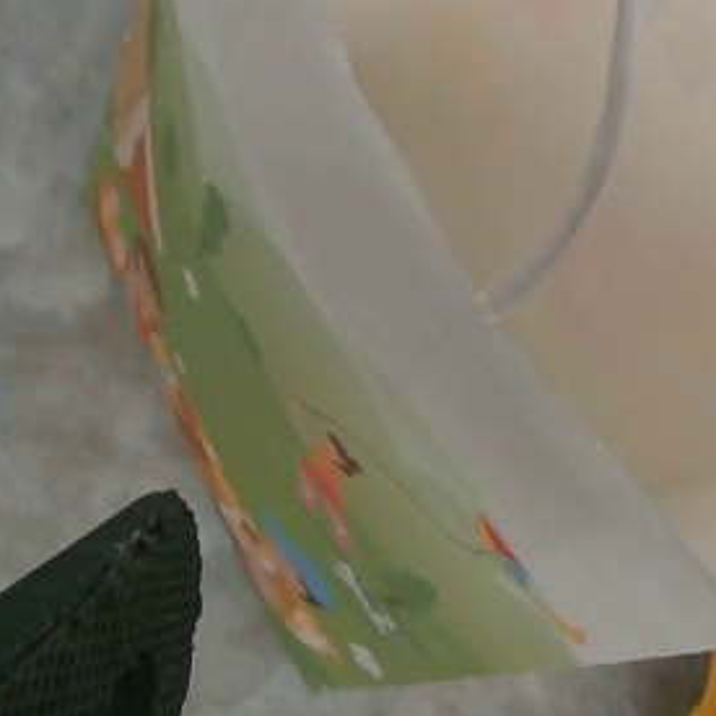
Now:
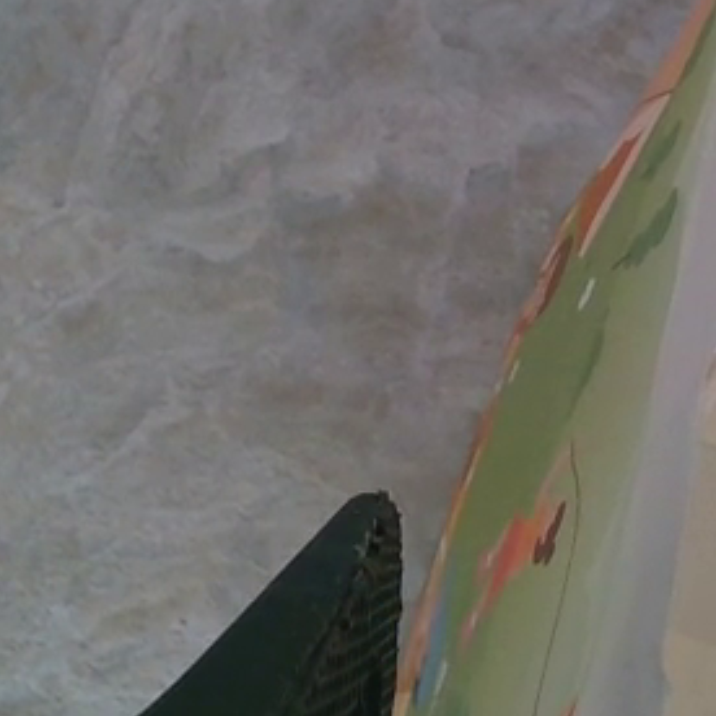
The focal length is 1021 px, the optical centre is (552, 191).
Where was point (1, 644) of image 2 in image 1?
out of view
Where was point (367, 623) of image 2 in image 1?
on the gripper
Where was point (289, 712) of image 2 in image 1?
on the gripper
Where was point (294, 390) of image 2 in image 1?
out of view
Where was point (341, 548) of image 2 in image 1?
on the gripper
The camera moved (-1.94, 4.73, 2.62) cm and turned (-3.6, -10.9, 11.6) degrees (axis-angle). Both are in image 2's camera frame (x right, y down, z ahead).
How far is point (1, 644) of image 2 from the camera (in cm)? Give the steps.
Same point in image 1: out of view, so can't triangulate
Depth ≈ 29.8 cm
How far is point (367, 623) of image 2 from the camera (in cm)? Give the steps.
Same point in image 1: it moves with the camera, so can't triangulate
Depth ≈ 8.0 cm
